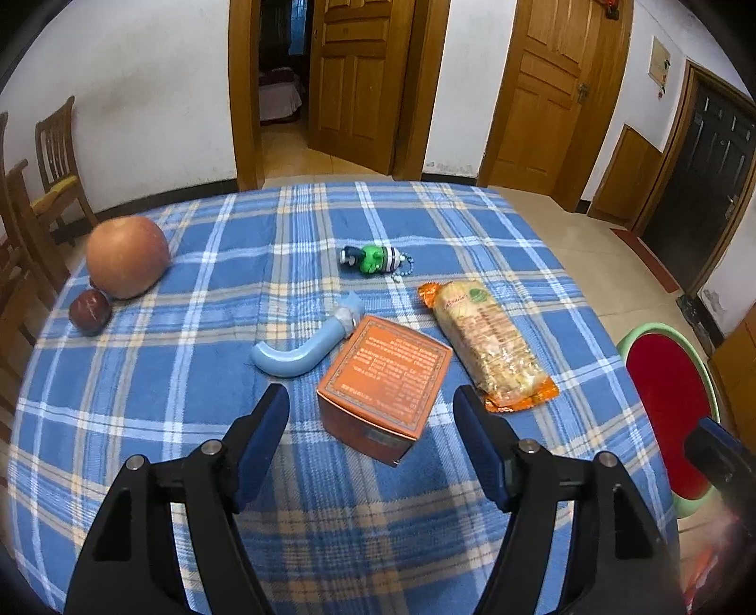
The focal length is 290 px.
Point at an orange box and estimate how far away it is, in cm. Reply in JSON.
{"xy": [376, 393], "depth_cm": 11.1}
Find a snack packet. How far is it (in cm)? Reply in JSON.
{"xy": [500, 362], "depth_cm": 15.5}
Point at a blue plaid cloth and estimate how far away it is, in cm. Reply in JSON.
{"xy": [342, 532], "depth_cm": 10.7}
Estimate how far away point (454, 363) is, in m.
0.17
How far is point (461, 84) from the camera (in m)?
1.07
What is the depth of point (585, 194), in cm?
168.2
